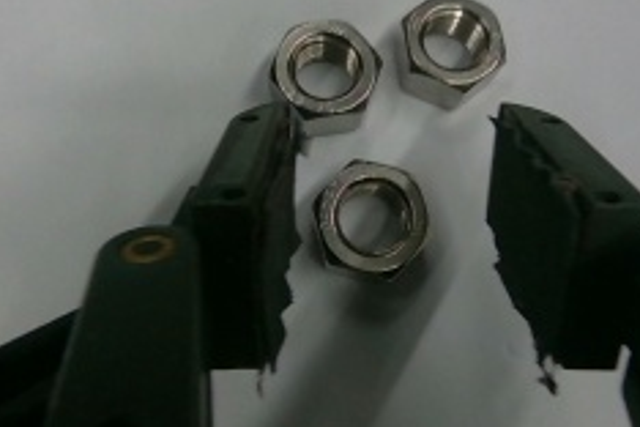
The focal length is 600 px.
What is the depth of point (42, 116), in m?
0.126
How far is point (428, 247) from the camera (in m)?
0.122
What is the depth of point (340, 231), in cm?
11.3
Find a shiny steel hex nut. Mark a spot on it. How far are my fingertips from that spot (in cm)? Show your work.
Where the fingertips would meet: pixel (389, 171), depth ≈ 11.4 cm
Shiny steel hex nut: pixel (370, 179), depth ≈ 11.6 cm
Forward = object depth − fingertip depth = 11.6 − 11.4 = 0.2 cm
Right of the fingertips ≈ -0.4 cm
Down from the fingertips ≈ 0.2 cm
Total distance = √(forward² + right² + down²) = √(0.2² + (-0.4)² + 0.2²) = 0.5 cm
